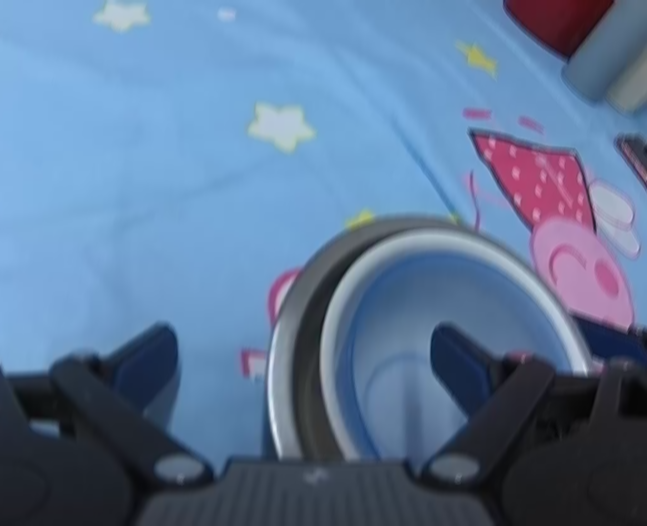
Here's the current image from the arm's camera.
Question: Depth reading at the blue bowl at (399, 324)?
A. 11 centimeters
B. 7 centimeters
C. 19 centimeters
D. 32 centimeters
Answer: C

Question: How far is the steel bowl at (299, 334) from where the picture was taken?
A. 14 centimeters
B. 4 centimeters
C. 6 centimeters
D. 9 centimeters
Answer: A

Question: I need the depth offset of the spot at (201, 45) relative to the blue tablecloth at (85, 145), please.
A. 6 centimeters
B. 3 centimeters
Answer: A

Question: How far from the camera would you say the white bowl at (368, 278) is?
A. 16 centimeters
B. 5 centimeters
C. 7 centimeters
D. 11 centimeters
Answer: A

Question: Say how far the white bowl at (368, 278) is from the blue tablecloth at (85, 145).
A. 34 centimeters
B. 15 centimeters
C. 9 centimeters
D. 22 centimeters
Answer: B

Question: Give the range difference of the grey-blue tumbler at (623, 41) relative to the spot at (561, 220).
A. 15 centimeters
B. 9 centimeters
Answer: B

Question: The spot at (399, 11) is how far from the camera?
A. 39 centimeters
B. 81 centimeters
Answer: A

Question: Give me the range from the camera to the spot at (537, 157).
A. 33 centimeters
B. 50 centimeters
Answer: A

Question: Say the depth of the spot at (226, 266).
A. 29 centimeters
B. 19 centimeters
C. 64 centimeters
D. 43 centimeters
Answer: B

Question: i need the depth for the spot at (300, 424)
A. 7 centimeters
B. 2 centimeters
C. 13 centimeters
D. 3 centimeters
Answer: C

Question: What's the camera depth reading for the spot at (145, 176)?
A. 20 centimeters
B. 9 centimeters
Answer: A

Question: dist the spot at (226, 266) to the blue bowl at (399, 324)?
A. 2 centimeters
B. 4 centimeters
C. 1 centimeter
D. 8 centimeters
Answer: D

